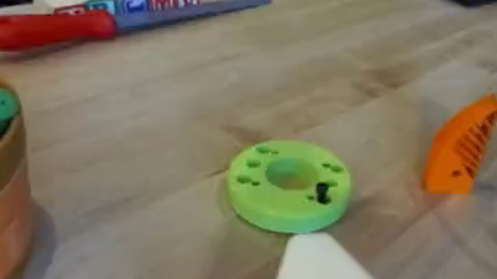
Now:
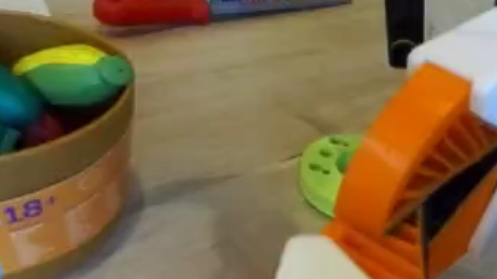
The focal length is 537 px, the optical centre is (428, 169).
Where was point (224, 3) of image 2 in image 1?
[131, 15]
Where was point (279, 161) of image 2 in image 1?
[205, 177]
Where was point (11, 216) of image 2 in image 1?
out of view
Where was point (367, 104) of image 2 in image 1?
[296, 106]
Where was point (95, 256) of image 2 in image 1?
out of view
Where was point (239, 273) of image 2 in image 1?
out of view
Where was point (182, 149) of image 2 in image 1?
[95, 177]
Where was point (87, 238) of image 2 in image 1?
out of view
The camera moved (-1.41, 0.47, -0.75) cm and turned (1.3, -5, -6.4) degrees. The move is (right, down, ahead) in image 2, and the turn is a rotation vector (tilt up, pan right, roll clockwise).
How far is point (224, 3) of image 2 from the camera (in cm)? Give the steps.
Match in image 1: (131, 15)
Lens distortion: small
With the camera's turn undone = (131, 15) rotated by (-1.3, 5, 6.4) degrees = (208, 6)
Parallax in x = 208 - 224 = -16 px
Pixels from centre = 208 - 428 = -220 px
Depth = (focal length * move right - pixels from centre * move ahead) / parallax = (537 * (-1.41) - (-220) * (-0.75)) / (-16) = (-757.17 - 165) / (-16) = -922.17 / (-16) = 57.6 cm
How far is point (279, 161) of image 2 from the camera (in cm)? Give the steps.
Match in image 1: (205, 177)
Lens distortion: small
With the camera's turn undone = (205, 177) rotated by (-1.3, 5, 6.4) degrees = (258, 167)
Parallax in x = 258 - 279 = -21 px
Pixels from centre = 258 - 428 = -170 px
Depth = (focal length * move right - pixels from centre * move ahead) / parallax = (537 * (-1.41) - (-170) * (-0.75)) / (-21) = (-757.17 - 127.5) / (-21) = -884.67 / (-21) = 42.1 cm
